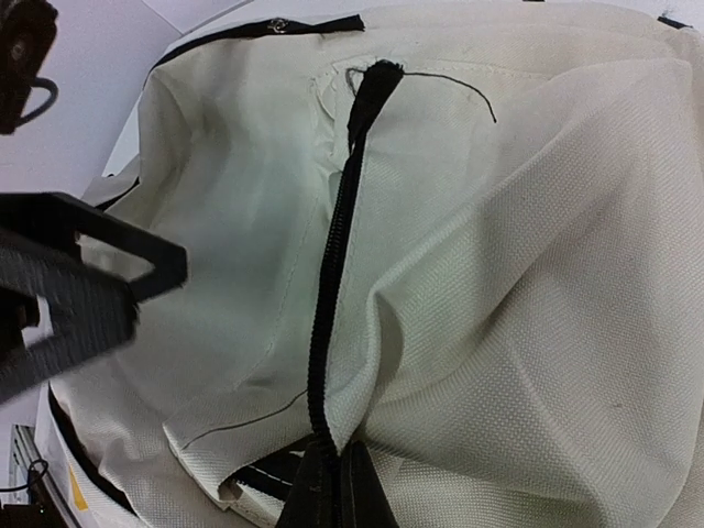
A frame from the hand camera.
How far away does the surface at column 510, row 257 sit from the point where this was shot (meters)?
0.109 meters
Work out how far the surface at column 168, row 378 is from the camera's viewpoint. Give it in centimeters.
17.3 centimeters
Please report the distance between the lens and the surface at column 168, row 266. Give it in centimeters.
14.5 centimeters
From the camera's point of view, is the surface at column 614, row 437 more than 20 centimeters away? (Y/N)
N
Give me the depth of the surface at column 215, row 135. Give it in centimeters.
23.4 centimeters
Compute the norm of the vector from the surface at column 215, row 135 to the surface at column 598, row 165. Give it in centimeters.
22.1 centimeters
